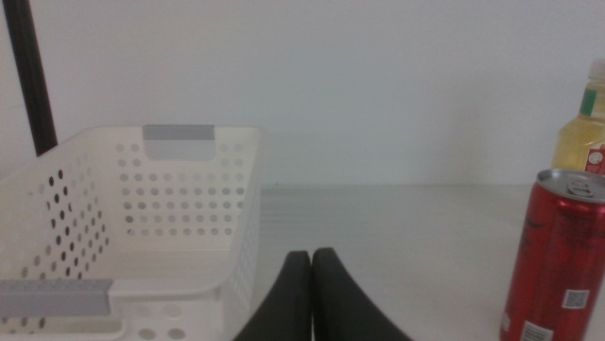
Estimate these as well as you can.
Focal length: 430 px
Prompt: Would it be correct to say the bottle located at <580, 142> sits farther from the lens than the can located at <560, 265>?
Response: yes

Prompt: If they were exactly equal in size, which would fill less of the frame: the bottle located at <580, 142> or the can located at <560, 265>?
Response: the bottle

